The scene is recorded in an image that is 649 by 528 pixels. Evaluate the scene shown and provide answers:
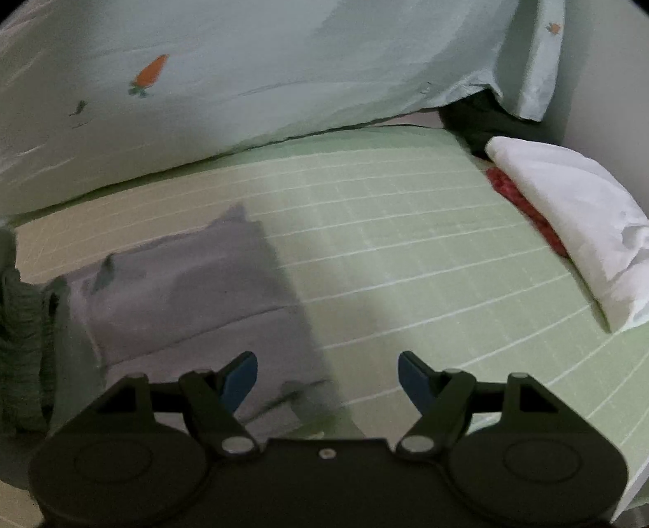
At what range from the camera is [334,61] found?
375 millimetres

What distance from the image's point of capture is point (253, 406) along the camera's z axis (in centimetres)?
18.7

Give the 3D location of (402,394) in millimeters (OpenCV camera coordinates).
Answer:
(53, 89, 192)

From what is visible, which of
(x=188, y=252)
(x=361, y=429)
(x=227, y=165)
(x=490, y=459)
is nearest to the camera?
(x=490, y=459)

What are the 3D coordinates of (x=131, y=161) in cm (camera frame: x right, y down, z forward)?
(-30.2, -16.6, 39.6)

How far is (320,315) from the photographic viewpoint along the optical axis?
9.53 inches

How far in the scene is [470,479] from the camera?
40 millimetres

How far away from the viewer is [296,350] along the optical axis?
0.719 feet

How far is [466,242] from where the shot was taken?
0.307m

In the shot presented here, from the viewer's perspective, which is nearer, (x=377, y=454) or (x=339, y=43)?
(x=377, y=454)

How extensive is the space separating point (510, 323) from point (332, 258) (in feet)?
0.576

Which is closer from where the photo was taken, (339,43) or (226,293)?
(226,293)

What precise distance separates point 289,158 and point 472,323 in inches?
13.81

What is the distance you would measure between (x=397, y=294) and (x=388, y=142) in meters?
0.344

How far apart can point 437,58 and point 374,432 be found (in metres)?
0.550

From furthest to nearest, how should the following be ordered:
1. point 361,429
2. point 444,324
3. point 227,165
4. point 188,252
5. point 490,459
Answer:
1. point 227,165
2. point 188,252
3. point 444,324
4. point 361,429
5. point 490,459

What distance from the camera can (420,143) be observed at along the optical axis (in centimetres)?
50.7

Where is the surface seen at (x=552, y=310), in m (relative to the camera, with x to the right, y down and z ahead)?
(0.224, 0.042, 0.239)

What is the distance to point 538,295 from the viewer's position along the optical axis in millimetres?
253

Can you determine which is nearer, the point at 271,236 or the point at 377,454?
the point at 377,454

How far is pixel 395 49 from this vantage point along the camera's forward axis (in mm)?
384

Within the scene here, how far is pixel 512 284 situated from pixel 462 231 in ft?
0.283

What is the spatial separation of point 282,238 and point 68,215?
1.294 ft
